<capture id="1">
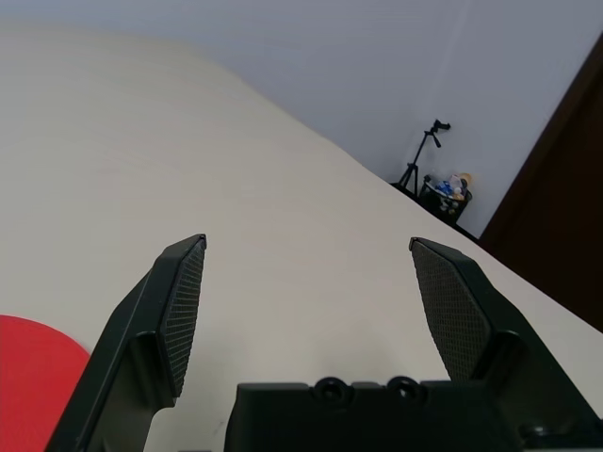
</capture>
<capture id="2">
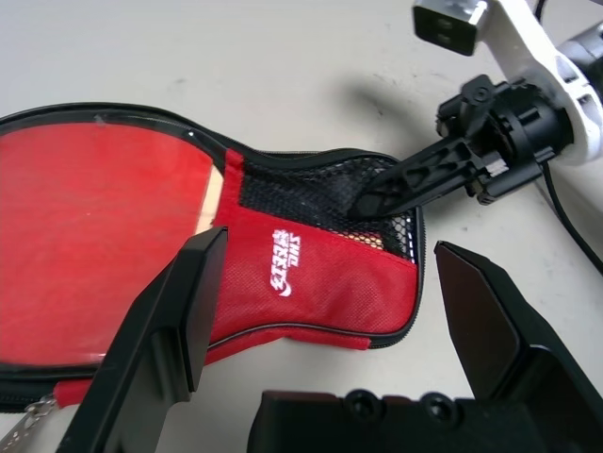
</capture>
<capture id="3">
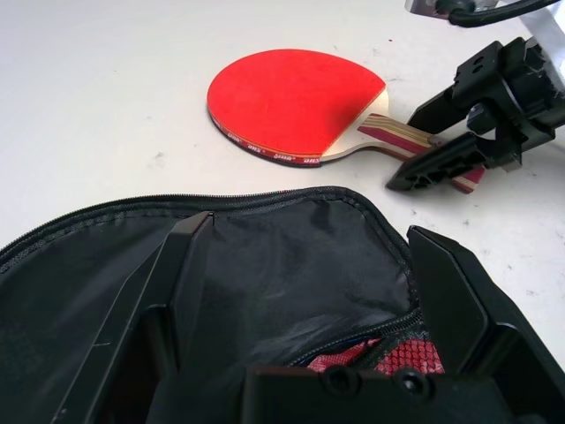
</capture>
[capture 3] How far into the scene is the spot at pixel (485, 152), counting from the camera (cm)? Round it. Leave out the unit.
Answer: 21
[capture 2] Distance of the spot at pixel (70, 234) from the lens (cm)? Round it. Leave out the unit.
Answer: 20
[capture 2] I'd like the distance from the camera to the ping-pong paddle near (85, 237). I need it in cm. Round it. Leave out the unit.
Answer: 20
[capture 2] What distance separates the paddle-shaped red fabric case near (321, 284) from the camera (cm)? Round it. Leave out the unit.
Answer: 21
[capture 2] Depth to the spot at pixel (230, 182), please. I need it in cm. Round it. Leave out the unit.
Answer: 23
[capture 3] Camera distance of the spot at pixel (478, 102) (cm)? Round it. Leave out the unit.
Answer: 22
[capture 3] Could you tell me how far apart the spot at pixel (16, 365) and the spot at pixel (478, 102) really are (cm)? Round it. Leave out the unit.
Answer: 31
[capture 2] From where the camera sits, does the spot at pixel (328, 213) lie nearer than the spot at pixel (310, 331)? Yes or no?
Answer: no
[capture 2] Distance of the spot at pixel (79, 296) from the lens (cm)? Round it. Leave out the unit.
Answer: 18
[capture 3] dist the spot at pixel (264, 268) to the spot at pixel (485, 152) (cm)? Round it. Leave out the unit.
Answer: 15
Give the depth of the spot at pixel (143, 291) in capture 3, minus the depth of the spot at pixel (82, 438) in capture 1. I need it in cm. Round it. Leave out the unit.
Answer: 2
